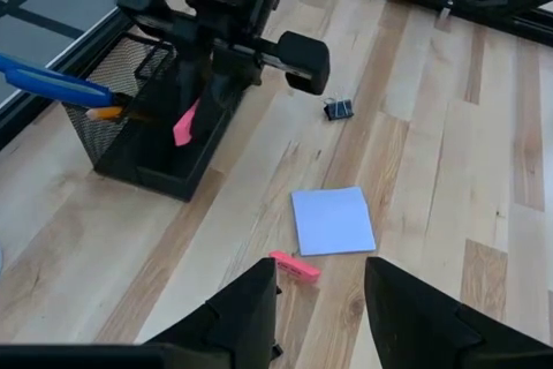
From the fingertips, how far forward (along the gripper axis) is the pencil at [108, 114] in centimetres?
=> 19.9 centimeters.
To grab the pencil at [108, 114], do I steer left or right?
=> Left.
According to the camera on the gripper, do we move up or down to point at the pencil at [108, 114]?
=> Up.
